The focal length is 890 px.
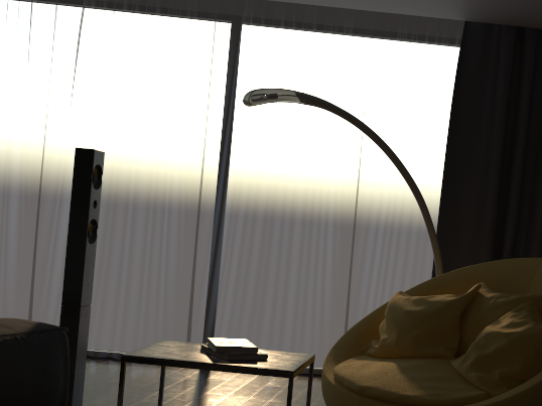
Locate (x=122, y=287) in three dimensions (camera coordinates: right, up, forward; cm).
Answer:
(-102, -60, 648)

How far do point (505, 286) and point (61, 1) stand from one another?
12.5 feet

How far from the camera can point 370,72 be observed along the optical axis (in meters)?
6.33

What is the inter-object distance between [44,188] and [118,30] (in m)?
1.21

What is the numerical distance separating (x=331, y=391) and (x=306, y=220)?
2.28 metres

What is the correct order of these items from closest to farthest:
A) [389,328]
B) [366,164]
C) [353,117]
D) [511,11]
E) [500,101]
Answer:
[389,328] < [353,117] < [511,11] < [500,101] < [366,164]

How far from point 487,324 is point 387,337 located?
54 centimetres

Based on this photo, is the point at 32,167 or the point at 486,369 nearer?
the point at 486,369

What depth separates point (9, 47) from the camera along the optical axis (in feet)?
21.7

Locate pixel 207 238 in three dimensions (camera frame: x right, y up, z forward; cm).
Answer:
(-44, -25, 645)

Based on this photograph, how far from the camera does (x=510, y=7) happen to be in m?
5.29

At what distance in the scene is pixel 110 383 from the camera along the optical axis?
5590 millimetres

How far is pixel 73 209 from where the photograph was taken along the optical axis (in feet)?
11.2

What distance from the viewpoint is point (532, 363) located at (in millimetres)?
3721

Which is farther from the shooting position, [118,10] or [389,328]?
[118,10]

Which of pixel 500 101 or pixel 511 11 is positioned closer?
pixel 511 11

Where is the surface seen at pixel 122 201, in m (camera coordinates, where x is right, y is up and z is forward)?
(-1.02, 0.00, 6.51)

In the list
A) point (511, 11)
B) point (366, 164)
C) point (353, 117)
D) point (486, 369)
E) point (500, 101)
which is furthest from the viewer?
point (366, 164)

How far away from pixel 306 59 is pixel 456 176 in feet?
4.47

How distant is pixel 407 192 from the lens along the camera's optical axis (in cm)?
629

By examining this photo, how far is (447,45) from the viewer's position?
6.29 m

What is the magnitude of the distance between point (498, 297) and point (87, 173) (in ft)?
6.73

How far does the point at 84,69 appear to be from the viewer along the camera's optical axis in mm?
6521
